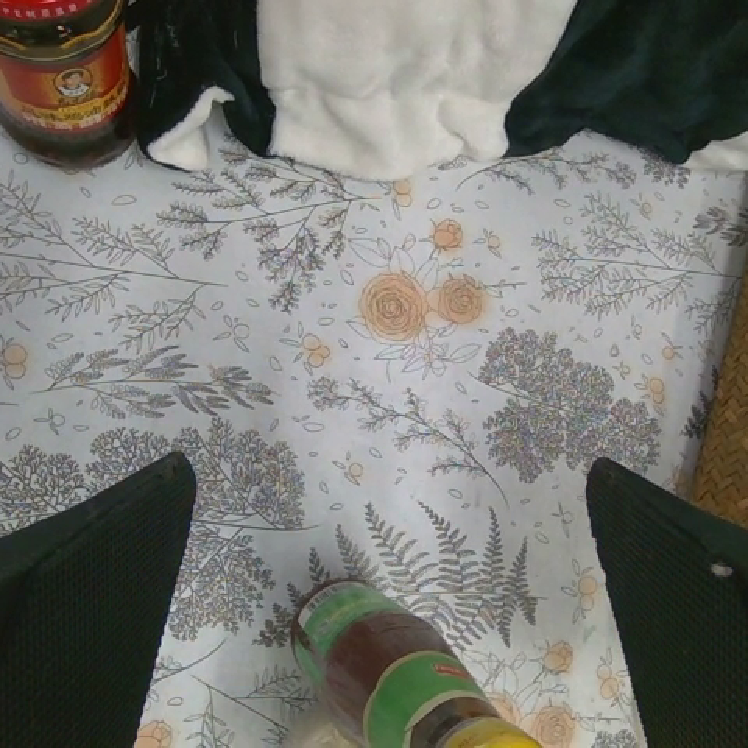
Say how far the tool tip is from the red-capped jar at [47, 42]. Use cm. Answer in a sentence. The red-capped jar at [47, 42] sits 19.8 centimetres from the gripper's fingertips.
does the small bottle at [401, 694] fall within 14 centimetres of gripper tips
Return a boolean. true
